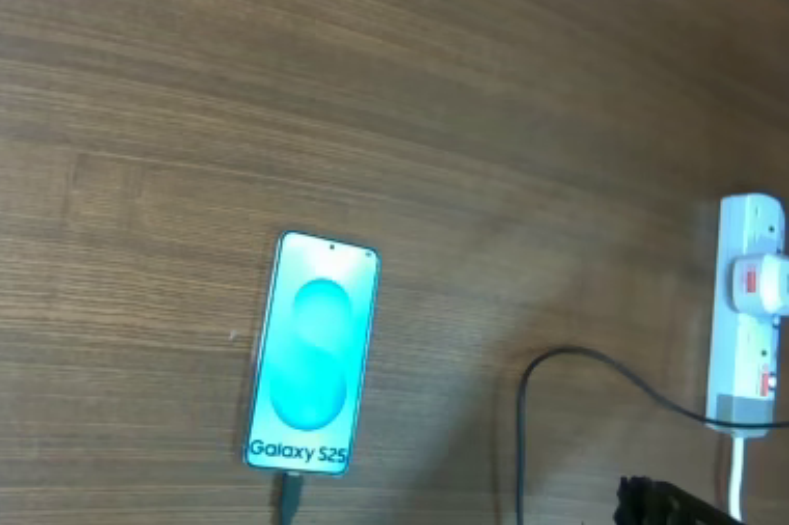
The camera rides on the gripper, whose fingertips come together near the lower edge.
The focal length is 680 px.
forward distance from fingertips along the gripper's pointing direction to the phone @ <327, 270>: 0.311 metres
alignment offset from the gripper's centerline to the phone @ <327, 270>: right: 0.006 metres, down: 0.113 metres
